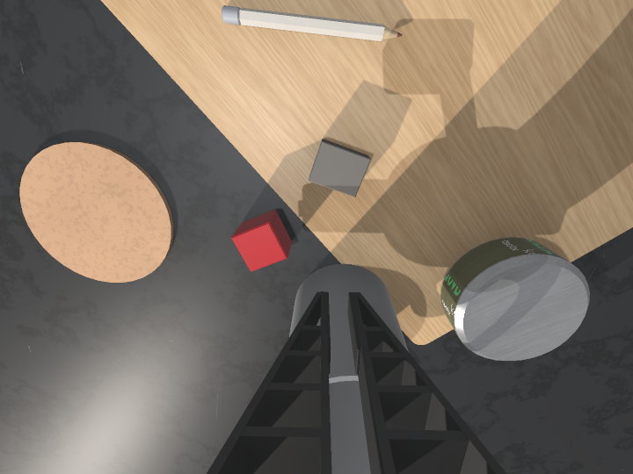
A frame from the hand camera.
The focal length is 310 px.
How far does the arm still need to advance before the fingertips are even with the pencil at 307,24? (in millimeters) 93 mm
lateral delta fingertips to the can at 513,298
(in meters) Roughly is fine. right 0.12 m
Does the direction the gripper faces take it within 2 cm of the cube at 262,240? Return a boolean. false
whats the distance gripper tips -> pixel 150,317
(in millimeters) 201 mm
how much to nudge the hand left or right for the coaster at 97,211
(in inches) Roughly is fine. left 6 in
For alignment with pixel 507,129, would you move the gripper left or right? right
